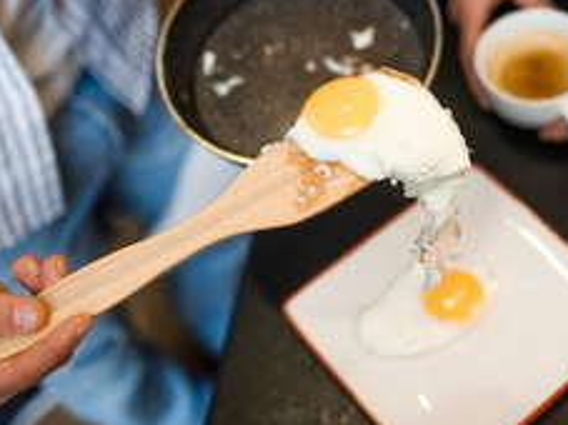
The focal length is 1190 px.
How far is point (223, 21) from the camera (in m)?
0.937
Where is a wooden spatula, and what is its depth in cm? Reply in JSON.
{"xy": [143, 261], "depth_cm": 70.2}
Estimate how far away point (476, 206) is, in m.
0.860
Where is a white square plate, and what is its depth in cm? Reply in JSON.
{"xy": [484, 358], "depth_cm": 80.8}
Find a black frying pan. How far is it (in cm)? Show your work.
Pixel: (278, 21)
Edge pixels: (163, 26), (439, 11)
Span in pixels = √((439 − 163)² + (26 − 11)²) = 276 px
Actual span ≈ 21.4 cm
Depth = focal length × actual span / span in pixels = 1190 × 21.4 / 276 = 92.3 cm
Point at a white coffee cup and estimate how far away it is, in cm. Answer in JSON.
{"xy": [539, 68], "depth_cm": 90.9}
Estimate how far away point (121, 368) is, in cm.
112.4
